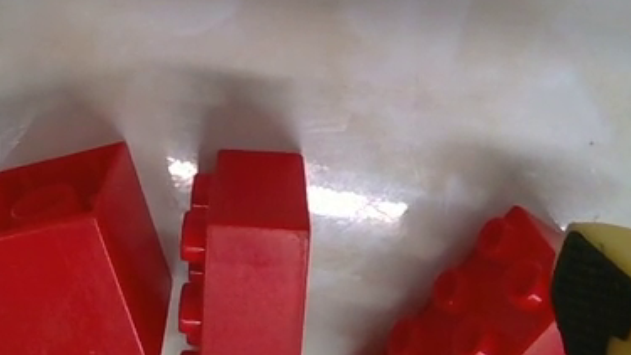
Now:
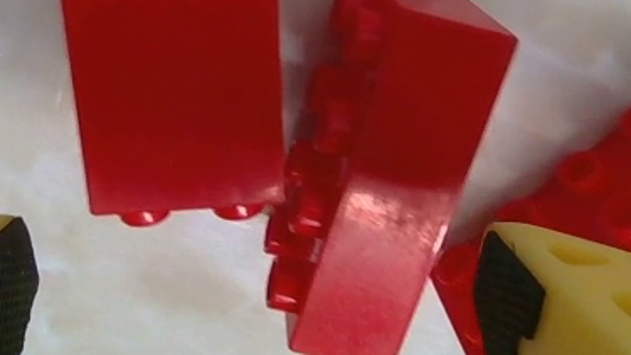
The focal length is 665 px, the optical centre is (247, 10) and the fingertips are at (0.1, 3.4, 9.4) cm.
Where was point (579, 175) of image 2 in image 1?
[447, 294]
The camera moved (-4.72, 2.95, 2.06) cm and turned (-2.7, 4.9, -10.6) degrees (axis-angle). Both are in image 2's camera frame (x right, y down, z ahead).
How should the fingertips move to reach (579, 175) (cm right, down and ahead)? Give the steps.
In image 1: (447, 294)
Lens distortion: small
Corrected for the turn = (447, 294) rotated by (2.7, -4.9, 10.6) degrees = (333, 278)
Shift in x = 333 - 579 = -246 px
Pixels from centre = 333 - 247 = 86 px
Depth = (focal length * move right - pixels from centre * move ahead) / shift = (665 * (-4.72) - 86 * 2.06) / (-246) = (-3138.8 - 177.16) / (-246) = -3315.96 / (-246) = 13.5 cm
Right of the camera = (x - centre x) * depth / focal length = (579 - 247) * 13.5 / 665 = 6.7 cm
Down from the camera = (y - centre y) * depth / focal length = (175 - 10) * 13.5 / 665 = 3.3 cm
Offset = (right, down, depth) - fingertips = (6.7, 3.3, 13.5) - (0.1, 3.4, 9.4) = (6.6, -0.1, 4.1) cm
Between the fingers? no
